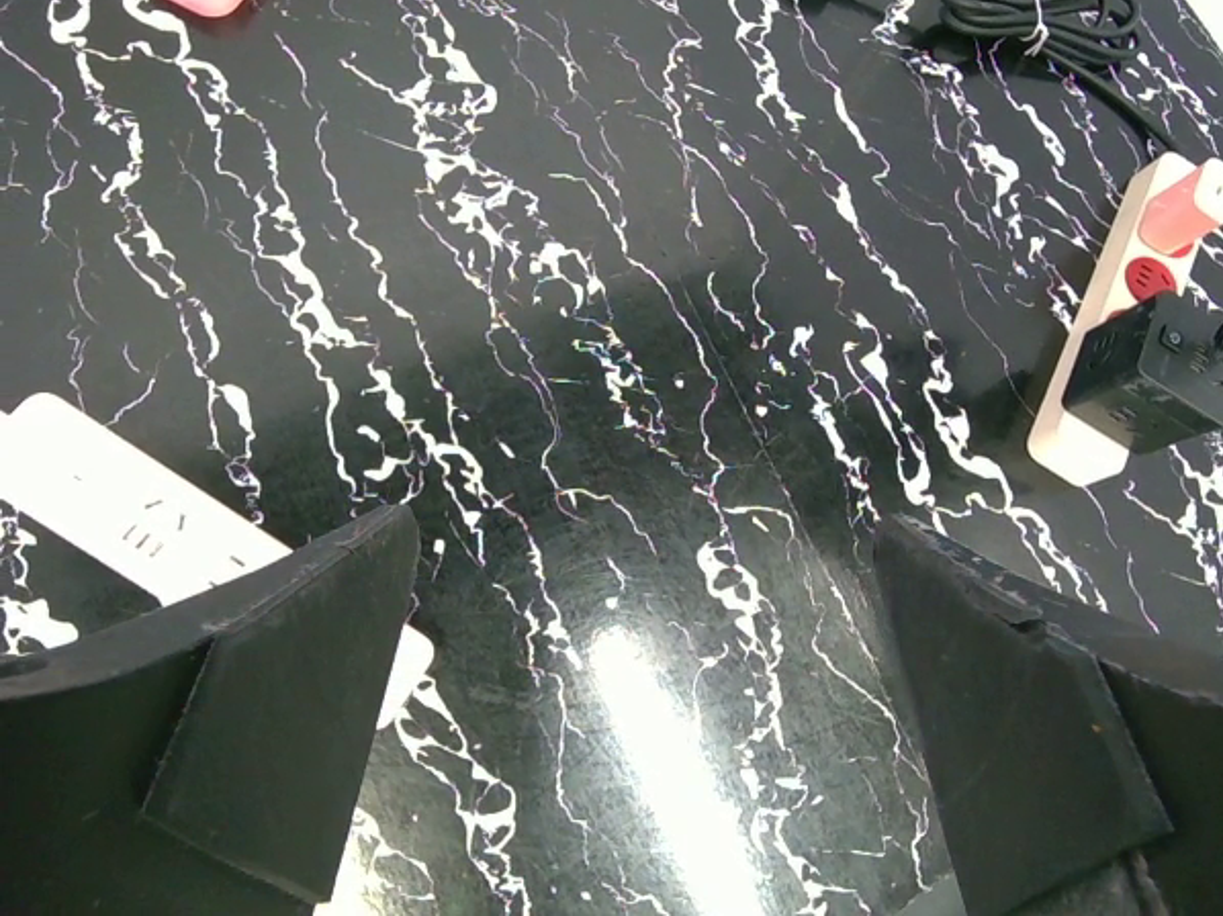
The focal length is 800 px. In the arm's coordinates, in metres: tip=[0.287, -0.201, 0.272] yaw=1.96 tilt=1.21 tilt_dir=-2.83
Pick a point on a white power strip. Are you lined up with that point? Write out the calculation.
White power strip: at (70, 475)
Spot straight below the gripper: (538, 641)
Offset right in the picture ≈ -0.200 m
Offset up in the picture ≈ 0.058 m
Picture right, in the arm's axes = (cos(yaw), sin(yaw)) = (cos(1.96), sin(1.96)) = (-0.379, 0.925)
Picture up, in the arm's axes = (-sin(yaw), cos(yaw)) = (-0.925, -0.379)
Move = offset right × picture right + offset up × picture up = -0.200 × (-0.379, 0.925) + 0.058 × (-0.925, -0.379) = (0.022, -0.207) m
Target = tip + move = (0.287, -0.201) + (0.022, -0.207) = (0.309, -0.408) m
Distance to move = √(0.022² + (-0.207)²) = 0.208 m
Lined up (within 0.02 m)? 0.208 ≥ 0.02, so no
